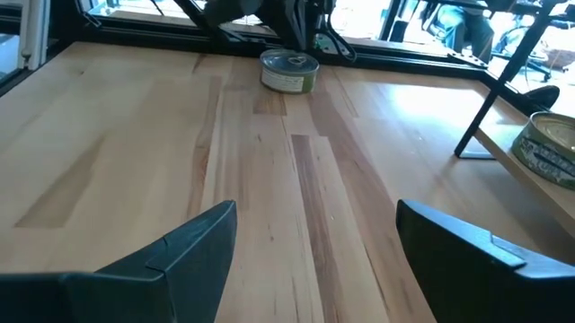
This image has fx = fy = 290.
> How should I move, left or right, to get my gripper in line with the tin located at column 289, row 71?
Should be left.
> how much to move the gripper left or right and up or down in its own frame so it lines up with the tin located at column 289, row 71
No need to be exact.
The gripper should go 0.02 meters left and 0.03 meters up.
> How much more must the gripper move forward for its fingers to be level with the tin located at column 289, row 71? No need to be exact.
Around 0.32 meters forward.
